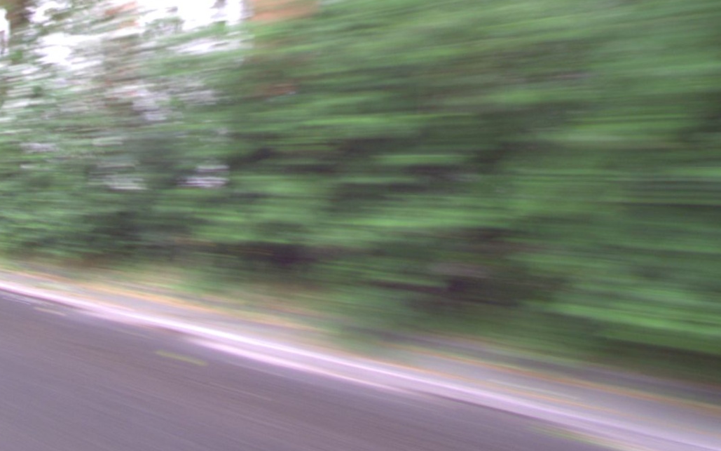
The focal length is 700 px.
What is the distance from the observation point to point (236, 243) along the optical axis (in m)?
7.08

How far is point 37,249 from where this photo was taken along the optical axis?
8.00 meters

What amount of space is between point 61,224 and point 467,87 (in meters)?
4.74

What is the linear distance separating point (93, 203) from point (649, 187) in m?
5.35

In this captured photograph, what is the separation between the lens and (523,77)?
5.03 m

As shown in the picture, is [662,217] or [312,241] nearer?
[662,217]

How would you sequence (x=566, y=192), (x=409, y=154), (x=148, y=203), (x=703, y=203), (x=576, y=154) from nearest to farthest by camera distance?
(x=703, y=203) → (x=566, y=192) → (x=576, y=154) → (x=409, y=154) → (x=148, y=203)

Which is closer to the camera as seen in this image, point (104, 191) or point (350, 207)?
point (350, 207)

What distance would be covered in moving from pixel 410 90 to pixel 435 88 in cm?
20

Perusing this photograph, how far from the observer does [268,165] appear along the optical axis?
5.75m

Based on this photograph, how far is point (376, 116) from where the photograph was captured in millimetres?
4810

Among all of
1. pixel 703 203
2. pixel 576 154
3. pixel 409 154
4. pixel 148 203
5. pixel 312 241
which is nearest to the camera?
pixel 703 203

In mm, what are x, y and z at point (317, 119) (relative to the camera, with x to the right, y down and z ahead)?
(-310, -738, 5005)

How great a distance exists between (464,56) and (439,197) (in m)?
1.22

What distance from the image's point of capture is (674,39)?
12.6 ft

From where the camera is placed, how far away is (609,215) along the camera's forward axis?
434cm

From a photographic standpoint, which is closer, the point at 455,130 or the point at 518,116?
the point at 455,130

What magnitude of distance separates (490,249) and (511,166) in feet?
1.85

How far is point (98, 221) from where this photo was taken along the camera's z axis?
23.3ft

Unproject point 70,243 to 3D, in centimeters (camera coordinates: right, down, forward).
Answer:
(-310, 21, 716)

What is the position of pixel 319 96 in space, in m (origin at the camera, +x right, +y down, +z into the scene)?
(-0.33, -1.02, 5.64)

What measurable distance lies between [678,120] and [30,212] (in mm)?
6519

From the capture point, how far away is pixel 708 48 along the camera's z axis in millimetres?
3843
